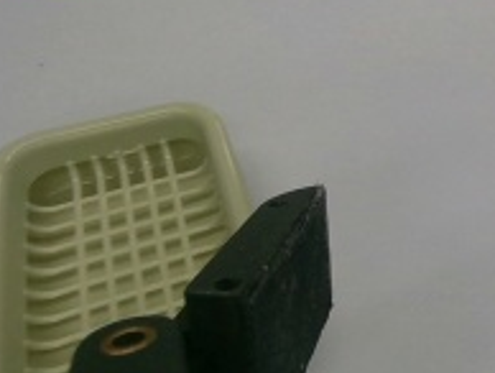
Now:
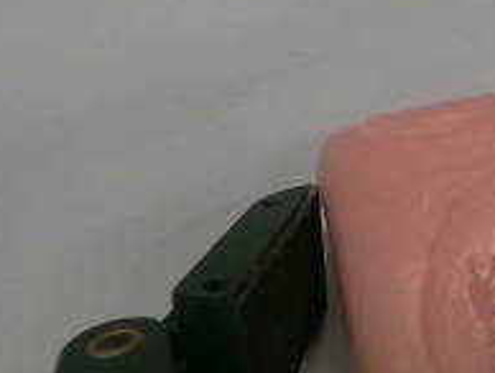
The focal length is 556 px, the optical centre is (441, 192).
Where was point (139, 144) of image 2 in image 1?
out of view
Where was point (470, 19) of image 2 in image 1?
out of view
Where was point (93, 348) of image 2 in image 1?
on the gripper
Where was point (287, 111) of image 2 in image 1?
out of view
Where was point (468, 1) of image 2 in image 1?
out of view
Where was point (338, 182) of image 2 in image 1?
out of view
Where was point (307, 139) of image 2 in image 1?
out of view
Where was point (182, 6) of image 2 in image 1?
out of view
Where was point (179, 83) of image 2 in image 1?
out of view
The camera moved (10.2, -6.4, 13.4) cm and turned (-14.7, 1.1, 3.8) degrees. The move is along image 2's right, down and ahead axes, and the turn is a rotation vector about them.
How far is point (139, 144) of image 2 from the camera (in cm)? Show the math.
In image 1: out of view, so can't triangulate
Estimated depth ≈ 11.5 cm
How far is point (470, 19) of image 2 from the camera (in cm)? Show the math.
In image 1: out of view, so can't triangulate
Estimated depth ≈ 13.4 cm
